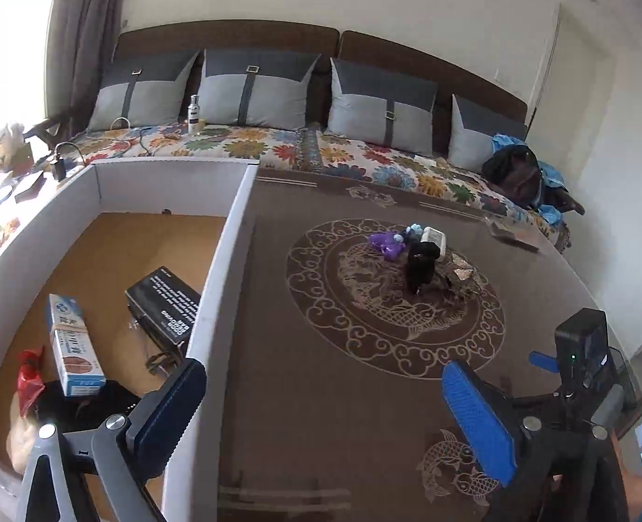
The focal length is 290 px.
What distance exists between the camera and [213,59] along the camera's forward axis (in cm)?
107.6

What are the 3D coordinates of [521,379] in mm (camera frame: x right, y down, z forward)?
(282, 160, 301)

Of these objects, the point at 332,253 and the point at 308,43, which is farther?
the point at 308,43

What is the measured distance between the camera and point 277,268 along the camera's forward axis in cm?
38.9

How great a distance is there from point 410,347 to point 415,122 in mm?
1292

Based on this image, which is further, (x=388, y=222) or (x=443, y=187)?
(x=443, y=187)

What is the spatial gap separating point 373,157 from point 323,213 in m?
0.705

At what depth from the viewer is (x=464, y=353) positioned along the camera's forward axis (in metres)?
0.326

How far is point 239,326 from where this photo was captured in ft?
0.995

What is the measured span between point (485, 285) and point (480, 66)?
1.635 m

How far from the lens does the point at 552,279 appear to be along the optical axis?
540mm

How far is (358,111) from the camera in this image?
1.208 m

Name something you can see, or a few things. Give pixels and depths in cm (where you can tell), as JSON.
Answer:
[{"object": "dark bag", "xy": [514, 173], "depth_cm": 118.3}, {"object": "bottle", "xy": [195, 112], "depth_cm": 96.2}, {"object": "brown patterned table", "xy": [329, 353], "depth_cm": 29.8}, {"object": "dark cloth", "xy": [82, 404]}, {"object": "flowered sofa", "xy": [245, 142], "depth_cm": 99.5}, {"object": "black carton", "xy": [164, 303], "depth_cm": 25.9}]

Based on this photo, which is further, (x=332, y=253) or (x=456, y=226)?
(x=456, y=226)

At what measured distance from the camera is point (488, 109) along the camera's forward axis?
4.262 feet

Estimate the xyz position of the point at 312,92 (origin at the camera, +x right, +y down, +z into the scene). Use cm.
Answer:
(-4.0, -84.4, 125.6)

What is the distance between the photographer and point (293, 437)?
219 millimetres

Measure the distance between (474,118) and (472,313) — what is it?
141.9 centimetres
